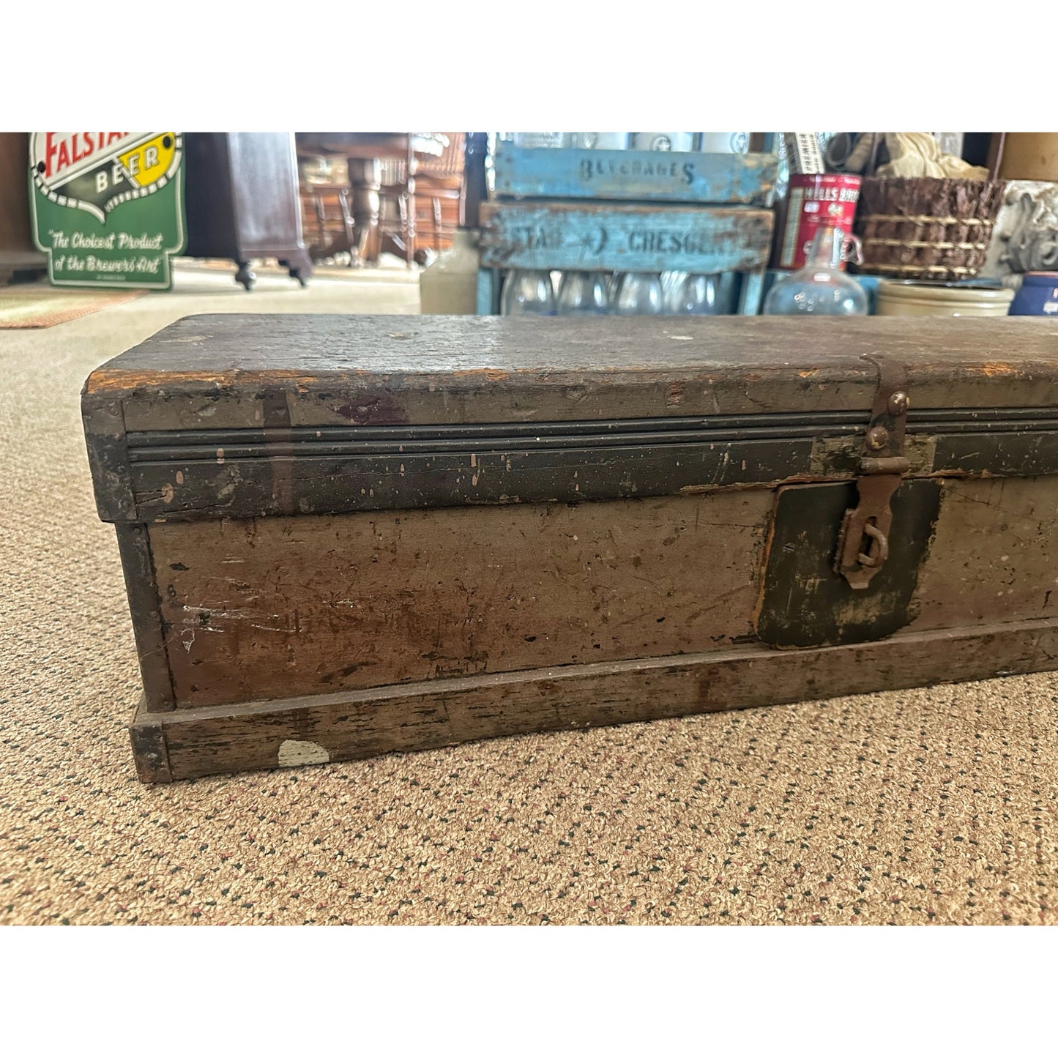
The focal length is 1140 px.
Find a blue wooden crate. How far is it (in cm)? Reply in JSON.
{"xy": [623, 236], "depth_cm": 169.8}
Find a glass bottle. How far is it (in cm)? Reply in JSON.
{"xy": [819, 282], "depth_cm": 161.1}
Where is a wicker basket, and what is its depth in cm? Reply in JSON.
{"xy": [926, 225], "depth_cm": 170.2}
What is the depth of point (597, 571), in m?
0.913
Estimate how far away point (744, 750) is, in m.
0.928
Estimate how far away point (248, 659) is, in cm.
87.6
